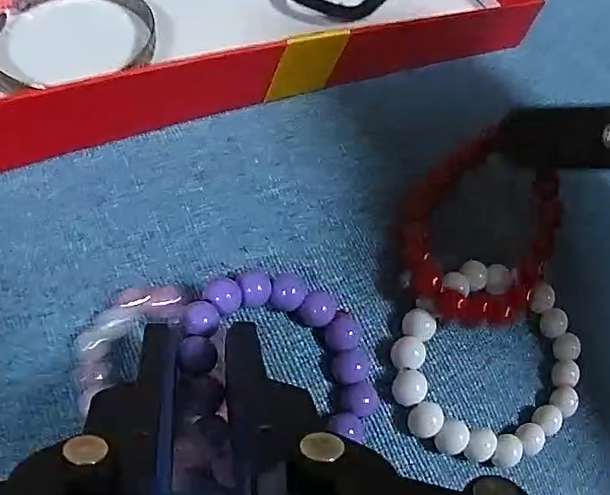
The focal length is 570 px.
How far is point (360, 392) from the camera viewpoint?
0.143 meters

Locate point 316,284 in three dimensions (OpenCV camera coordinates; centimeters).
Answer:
(0.3, 1.1, 16.1)

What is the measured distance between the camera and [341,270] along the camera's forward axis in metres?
0.165

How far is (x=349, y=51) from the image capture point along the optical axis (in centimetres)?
18.9

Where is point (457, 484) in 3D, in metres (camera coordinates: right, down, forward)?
(0.044, 0.065, 0.143)

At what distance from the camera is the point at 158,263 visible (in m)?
0.151

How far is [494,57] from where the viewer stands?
0.816 feet

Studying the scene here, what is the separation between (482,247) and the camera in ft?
0.603

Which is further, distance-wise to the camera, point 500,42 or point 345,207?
point 500,42

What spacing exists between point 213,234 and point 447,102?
0.116 metres

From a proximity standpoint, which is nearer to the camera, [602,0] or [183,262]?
[183,262]

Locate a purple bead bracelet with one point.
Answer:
(311, 319)

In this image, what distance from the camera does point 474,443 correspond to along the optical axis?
144mm

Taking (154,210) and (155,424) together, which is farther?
(154,210)

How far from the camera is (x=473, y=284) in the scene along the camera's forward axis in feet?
0.556

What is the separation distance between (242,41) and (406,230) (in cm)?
9.5

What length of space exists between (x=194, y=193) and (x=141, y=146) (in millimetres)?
24

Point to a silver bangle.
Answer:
(70, 48)

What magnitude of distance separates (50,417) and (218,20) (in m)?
0.157

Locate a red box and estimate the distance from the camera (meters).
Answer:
(402, 48), 0.206 meters
